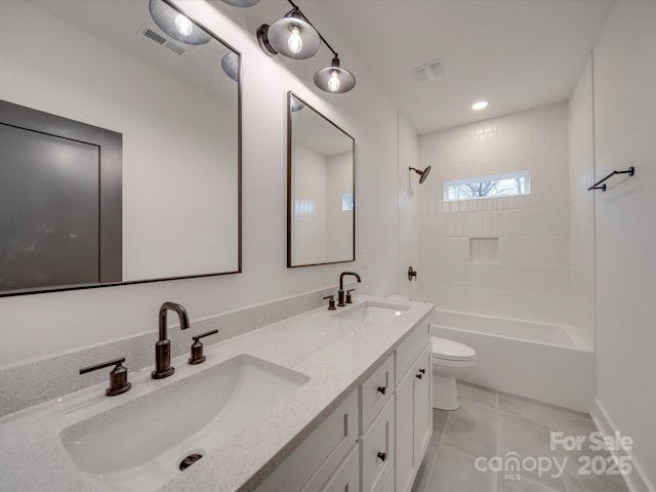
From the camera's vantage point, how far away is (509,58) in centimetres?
195

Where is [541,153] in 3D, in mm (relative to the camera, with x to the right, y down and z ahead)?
(2183, -948, 2609)

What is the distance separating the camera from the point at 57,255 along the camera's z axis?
62cm

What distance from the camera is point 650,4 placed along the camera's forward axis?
1166mm

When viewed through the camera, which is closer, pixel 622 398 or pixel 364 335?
pixel 364 335

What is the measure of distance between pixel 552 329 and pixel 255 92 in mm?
3261

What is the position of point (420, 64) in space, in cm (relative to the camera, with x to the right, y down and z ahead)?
(73, -143, 201)

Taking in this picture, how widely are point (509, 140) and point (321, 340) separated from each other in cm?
307

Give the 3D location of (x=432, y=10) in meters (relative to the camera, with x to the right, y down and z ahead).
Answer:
(0.63, -1.42, 1.54)

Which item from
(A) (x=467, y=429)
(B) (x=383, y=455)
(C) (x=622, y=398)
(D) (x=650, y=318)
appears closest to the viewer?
(B) (x=383, y=455)

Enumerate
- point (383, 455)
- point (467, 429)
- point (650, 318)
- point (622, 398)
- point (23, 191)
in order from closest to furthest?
point (23, 191) → point (383, 455) → point (650, 318) → point (622, 398) → point (467, 429)

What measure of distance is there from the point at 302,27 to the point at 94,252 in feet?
3.61

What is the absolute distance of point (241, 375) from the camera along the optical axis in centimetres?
83

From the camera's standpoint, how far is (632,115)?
4.33 feet

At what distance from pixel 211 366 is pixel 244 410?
0.16 metres

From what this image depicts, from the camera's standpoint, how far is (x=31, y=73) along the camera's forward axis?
0.59m

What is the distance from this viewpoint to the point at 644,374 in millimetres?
1223

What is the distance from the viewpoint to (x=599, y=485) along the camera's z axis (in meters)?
1.34

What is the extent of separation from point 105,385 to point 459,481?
5.66 ft

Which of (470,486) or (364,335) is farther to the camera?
(470,486)

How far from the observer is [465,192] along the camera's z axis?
304 cm

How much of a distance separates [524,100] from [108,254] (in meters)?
3.44

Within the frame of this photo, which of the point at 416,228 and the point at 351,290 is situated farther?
the point at 416,228
